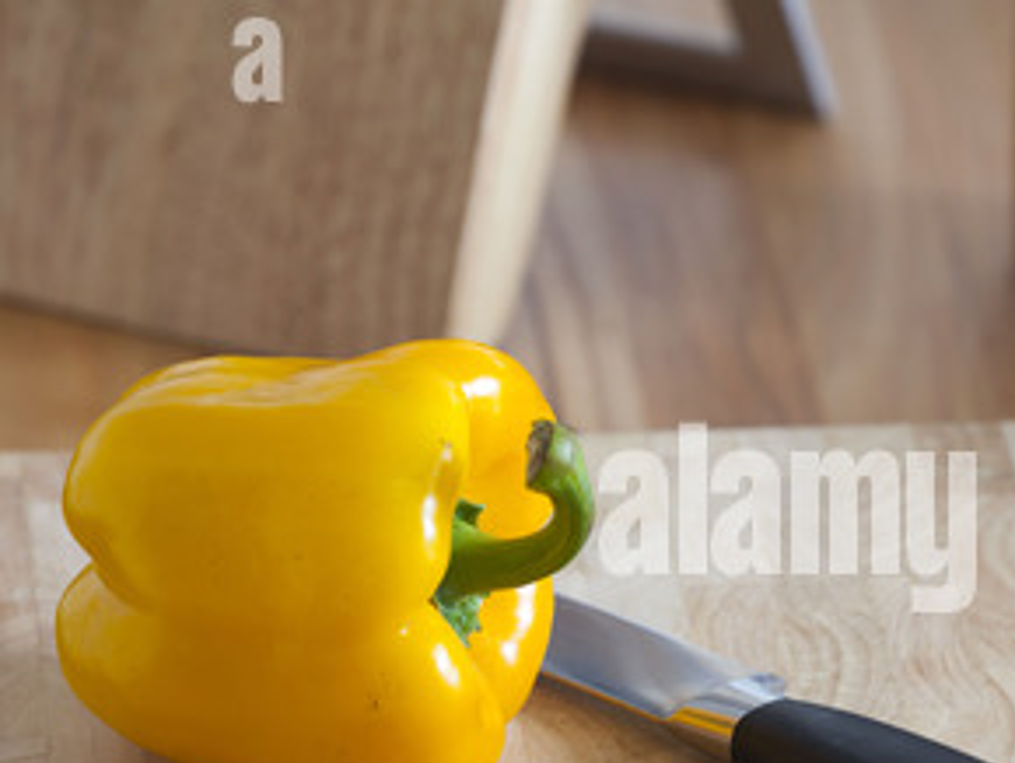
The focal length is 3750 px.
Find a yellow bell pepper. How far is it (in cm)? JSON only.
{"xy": [323, 565], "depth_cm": 70.7}
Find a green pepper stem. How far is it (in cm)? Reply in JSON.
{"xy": [537, 547], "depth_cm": 71.7}
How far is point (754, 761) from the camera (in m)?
0.729
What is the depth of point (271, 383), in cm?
73.2
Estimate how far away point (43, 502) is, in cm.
81.5
